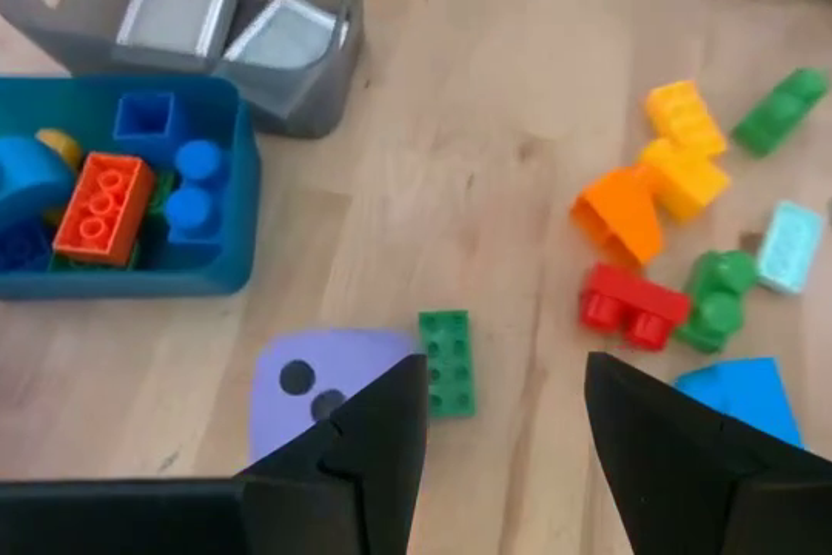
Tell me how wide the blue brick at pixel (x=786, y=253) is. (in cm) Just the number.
3.6
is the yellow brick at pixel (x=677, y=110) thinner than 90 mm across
yes
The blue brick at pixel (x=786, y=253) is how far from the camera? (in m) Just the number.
0.344
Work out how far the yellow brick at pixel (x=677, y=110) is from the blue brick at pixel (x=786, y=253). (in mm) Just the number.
128
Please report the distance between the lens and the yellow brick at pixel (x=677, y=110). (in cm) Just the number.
36.4
